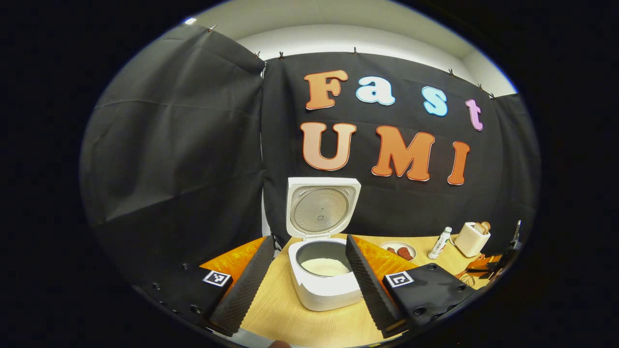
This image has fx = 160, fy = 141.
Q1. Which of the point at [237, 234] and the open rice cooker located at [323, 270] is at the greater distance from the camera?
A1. Probably the point at [237, 234].

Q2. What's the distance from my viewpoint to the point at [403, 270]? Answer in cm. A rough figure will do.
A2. I'd say 7 centimeters.

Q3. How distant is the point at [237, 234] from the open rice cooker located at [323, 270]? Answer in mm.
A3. Somewhere around 579 millimeters.

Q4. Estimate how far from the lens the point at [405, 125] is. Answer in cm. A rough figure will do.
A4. It's about 67 centimeters away.

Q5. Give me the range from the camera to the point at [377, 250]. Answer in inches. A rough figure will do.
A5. It's roughly 4 inches from the lens.

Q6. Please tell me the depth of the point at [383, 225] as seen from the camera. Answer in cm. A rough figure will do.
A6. 80 centimeters, roughly.

